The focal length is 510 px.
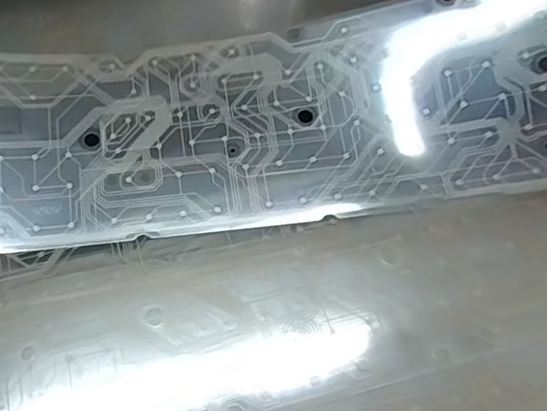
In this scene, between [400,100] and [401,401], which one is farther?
[400,100]

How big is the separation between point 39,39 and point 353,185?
0.274m

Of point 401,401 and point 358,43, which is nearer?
point 401,401

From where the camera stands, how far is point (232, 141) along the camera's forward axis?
298mm

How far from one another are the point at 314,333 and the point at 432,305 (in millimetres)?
62

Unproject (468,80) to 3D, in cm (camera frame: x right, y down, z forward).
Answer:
(10.4, -6.8, 31.1)

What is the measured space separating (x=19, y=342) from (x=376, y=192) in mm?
205

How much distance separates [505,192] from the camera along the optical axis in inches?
11.94

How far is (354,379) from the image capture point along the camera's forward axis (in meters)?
0.245

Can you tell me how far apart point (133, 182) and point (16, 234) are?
70 mm

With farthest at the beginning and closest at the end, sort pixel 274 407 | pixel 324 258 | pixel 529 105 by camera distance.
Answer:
1. pixel 529 105
2. pixel 324 258
3. pixel 274 407

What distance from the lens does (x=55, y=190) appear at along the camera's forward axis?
10.71 inches

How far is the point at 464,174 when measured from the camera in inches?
12.03

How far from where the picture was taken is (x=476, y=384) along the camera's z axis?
0.252 metres

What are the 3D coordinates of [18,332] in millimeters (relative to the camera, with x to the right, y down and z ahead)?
(-127, 63, 235)

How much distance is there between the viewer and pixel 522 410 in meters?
0.251

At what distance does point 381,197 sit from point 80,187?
0.549ft

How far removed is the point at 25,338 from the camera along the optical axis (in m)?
0.234

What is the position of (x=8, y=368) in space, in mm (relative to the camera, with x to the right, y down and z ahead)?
(-127, 78, 225)

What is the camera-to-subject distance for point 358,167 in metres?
0.302

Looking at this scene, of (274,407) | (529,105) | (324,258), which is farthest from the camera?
(529,105)

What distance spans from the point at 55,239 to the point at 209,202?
0.285 ft

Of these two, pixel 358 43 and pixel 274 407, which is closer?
pixel 274 407
